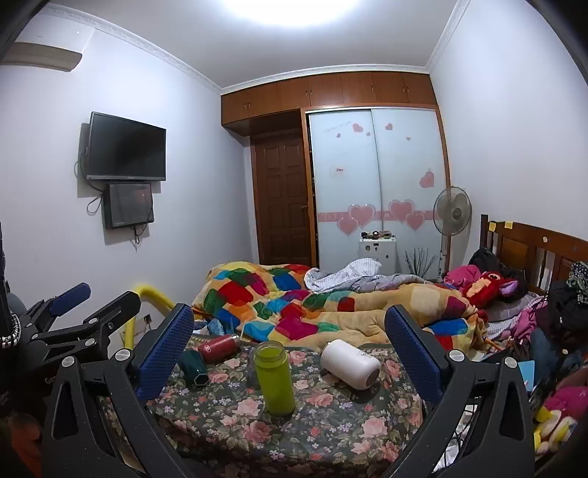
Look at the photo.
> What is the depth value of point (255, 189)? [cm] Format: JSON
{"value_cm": 320.7}
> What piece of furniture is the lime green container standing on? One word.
Table
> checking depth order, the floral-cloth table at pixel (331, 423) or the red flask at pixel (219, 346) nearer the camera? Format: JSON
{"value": "floral-cloth table"}
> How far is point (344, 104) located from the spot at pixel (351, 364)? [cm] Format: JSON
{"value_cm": 243.2}
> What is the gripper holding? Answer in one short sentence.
The gripper isn't holding anything.
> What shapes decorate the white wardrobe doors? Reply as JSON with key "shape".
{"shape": "hearts"}
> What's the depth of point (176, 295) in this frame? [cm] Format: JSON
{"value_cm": 177.6}
